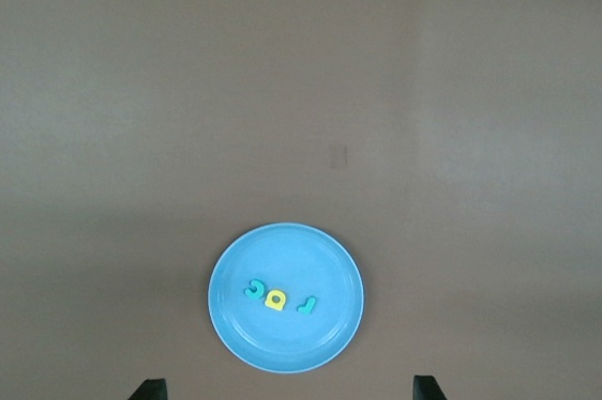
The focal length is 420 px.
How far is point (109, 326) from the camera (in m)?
0.55
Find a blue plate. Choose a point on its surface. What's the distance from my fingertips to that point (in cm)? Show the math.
Where the fingertips would meet: pixel (293, 387), depth ~ 16.4 cm
Blue plate: pixel (286, 287), depth ~ 54.9 cm
Ahead = object depth - fingertip depth = 54.9 - 16.4 = 38.5 cm
Right of the fingertips ~ -3.3 cm
Down from the fingertips ~ 1.3 cm
Straight-line distance = sqrt(ahead**2 + right**2 + down**2) = sqrt(38.5**2 + (-3.3)**2 + 1.3**2) = 38.7 cm
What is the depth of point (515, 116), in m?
0.53
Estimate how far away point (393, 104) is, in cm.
52.7
